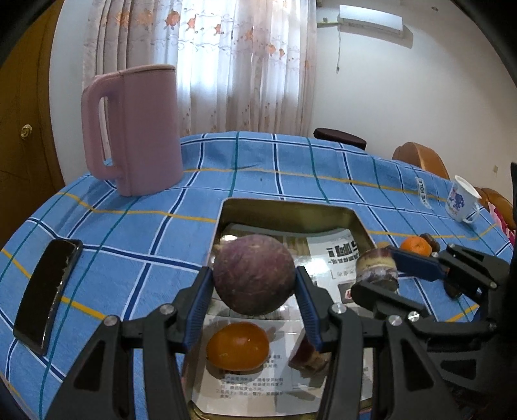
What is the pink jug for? It is used for holding and pouring liquids.
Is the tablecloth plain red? No, it's blue plaid.
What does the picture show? A black gripper holds a round purple fruit above a newspaper-lined tray on a table, with a pitcher, a phone and other items around it.
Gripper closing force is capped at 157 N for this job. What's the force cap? 157 N
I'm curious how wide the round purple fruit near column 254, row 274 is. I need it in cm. 5 cm
